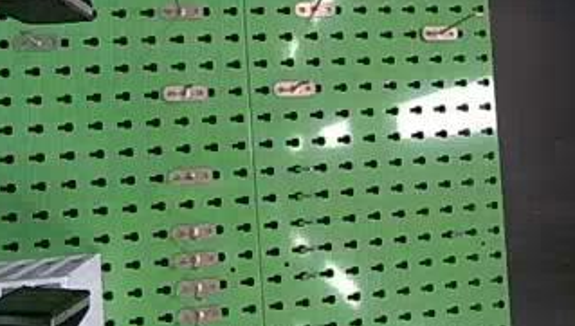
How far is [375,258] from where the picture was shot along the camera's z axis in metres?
0.753

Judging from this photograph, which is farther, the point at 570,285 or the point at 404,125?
the point at 570,285

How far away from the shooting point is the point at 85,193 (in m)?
0.666

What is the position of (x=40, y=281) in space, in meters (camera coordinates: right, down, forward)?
(-0.337, 0.162, 0.519)

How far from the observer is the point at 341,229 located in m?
0.742

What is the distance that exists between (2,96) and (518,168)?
3.413 feet

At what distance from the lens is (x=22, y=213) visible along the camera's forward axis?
0.649 metres

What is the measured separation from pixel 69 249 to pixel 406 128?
654 millimetres

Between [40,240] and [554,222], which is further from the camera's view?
[554,222]

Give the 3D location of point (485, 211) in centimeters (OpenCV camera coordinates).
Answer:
(39.4, 9.7, 79.0)

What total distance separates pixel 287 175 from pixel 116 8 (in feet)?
1.413

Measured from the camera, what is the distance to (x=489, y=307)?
79.2cm

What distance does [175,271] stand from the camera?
0.692 meters

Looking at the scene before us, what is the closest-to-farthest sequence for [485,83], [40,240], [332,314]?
[40,240] → [332,314] → [485,83]

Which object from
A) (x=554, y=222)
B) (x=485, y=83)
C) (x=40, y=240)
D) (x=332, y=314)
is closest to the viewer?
(x=40, y=240)

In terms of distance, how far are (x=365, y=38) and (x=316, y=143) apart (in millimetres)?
232

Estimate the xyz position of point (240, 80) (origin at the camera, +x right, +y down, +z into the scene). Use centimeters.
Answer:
(-8.7, -15.3, 71.0)

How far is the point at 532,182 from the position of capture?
0.889 metres

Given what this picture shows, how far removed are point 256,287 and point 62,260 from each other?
1.096 feet

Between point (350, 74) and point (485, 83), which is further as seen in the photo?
point (485, 83)

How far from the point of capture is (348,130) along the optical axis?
2.438ft

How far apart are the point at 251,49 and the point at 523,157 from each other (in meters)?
0.650

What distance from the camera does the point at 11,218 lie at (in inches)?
25.99
